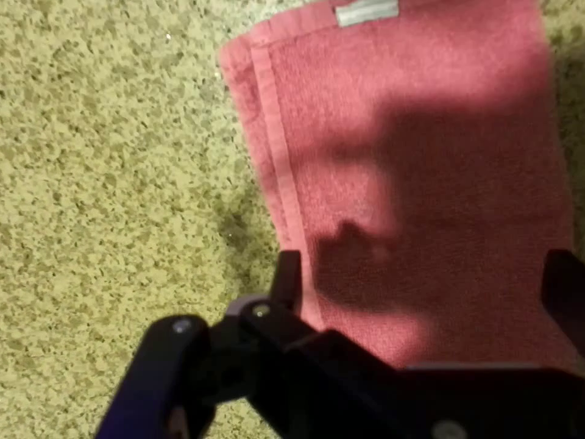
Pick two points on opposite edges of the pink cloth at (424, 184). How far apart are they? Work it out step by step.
Real span ~ 15.1 cm
Edge pixels: (263, 189), (566, 181)
Apparent span = sqrt((566 - 263)**2 + (189 - 181)**2) = 303 px
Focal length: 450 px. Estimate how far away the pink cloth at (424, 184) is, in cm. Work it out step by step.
Distance from the camera = focal length * real span / apparent span = 450 * 15.1 / 303 = 22.4 cm
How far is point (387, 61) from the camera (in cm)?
22.0
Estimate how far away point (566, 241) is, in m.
0.22
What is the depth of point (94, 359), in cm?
27.8
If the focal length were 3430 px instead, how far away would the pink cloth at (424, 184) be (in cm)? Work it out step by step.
Distance from the camera = focal length * real span / apparent span = 3430 * 15.1 / 303 = 170.9 cm
